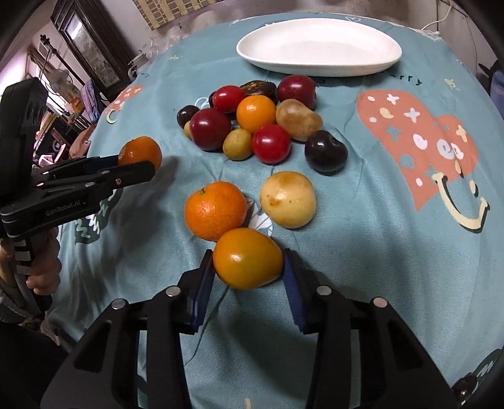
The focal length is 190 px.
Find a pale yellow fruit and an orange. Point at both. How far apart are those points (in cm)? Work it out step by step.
Pale yellow fruit: pixel (287, 193), depth ≈ 10.9 cm
Orange: pixel (216, 209), depth ≈ 12.0 cm
Difference in the image plane ≈ 4.4 cm
Depth difference = 12.0 - 10.9 = 1.1 cm
Straight-line distance = sqrt(difference in the image plane^2 + depth difference^2) = sqrt(4.4^2 + 1.1^2) = 4.5 cm
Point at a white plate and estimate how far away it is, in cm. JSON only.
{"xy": [315, 47], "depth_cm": 21.7}
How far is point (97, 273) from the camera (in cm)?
17.0
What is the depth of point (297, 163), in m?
0.148
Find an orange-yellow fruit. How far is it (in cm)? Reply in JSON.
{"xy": [140, 149], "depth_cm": 14.8}
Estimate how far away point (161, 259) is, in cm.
15.0
